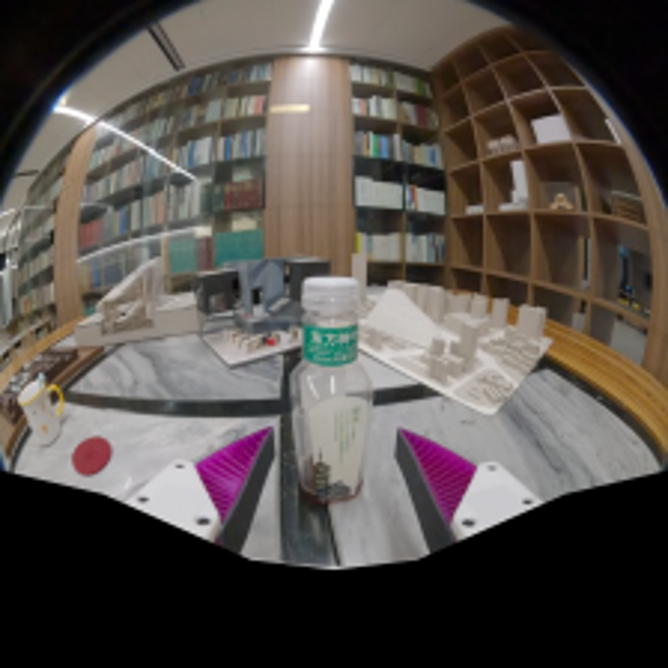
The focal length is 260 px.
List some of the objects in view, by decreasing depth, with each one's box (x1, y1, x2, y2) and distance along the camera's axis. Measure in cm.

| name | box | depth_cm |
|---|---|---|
| wooden bookshelf | [349, 60, 474, 283] | 217.2 |
| white architectural model | [75, 256, 203, 346] | 64.9 |
| white architectural model | [203, 328, 301, 367] | 60.7 |
| gray architectural model | [197, 256, 331, 334] | 59.2 |
| white architectural model | [361, 280, 552, 415] | 46.9 |
| clear plastic bottle | [289, 277, 373, 504] | 17.6 |

